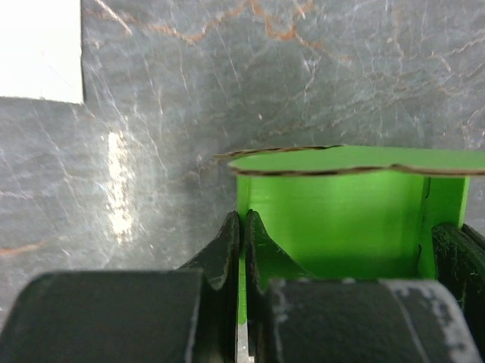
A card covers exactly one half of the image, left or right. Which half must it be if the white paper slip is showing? Right.
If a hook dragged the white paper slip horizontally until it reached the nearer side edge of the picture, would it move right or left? Left.
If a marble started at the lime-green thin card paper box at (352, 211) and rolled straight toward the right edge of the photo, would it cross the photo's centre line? No.
